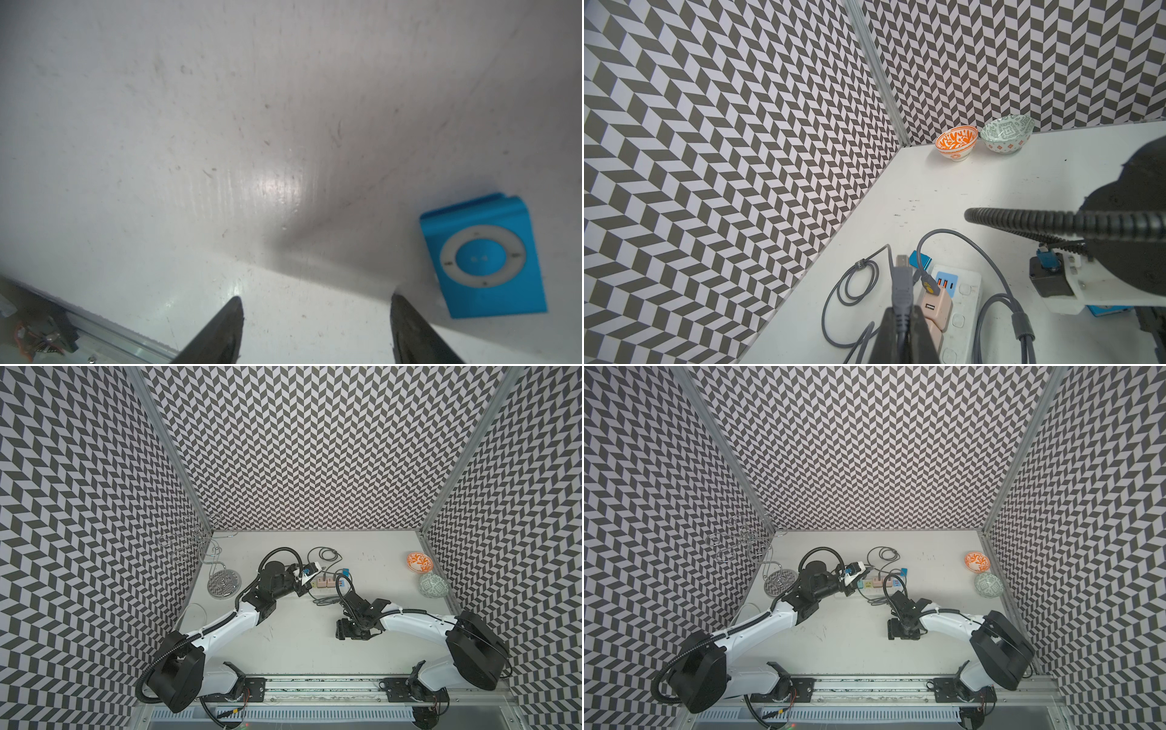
Does the point at x=662, y=217 or the white power strip at pixel x=967, y=303 sit farther from the camera?
point at x=662, y=217

Tell me the distance from the viewpoint to the point at x=1066, y=94. (in cm)
46.7

If you measured straight from the point at x=681, y=113 to the white power strip at pixel x=967, y=303 with a ruler, what would you get in cm?
52.8

Is the point at x=838, y=253 nearer the camera than the point at x=884, y=119, or is it the reverse?
point at x=838, y=253

In terms of distance to the camera, which is greater: the point at x=781, y=69 or the point at x=681, y=113?
point at x=781, y=69

Depth to the point at x=723, y=309, please. (in cm)
40.7

If you measured straight from the point at x=1066, y=94 to the point at x=884, y=119 with a ruler, what would you get in cm?
49.6

How far is it from the point at x=723, y=309 over to the point at x=662, y=217 in cm?
18.9

